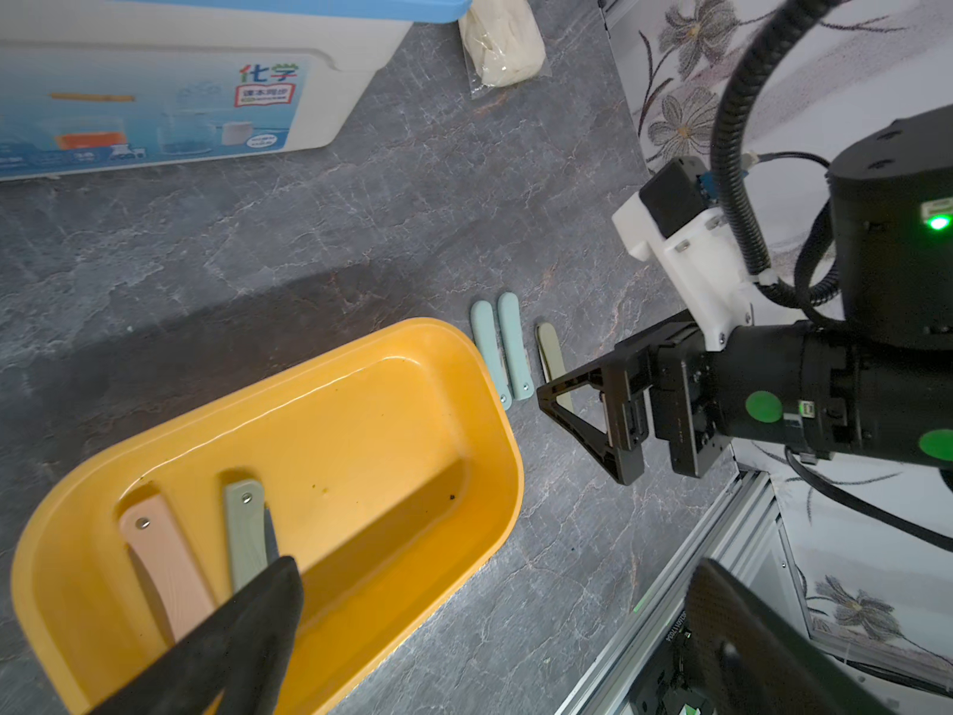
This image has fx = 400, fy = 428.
The camera sees the storage box near x=49, y=87 at a depth of 0.159 m.
The left/right displacement of the storage box near x=49, y=87 relative to the tool tip is 0.174 m left.
In the gripper's camera frame, the direction toward the storage box near x=49, y=87 is up.
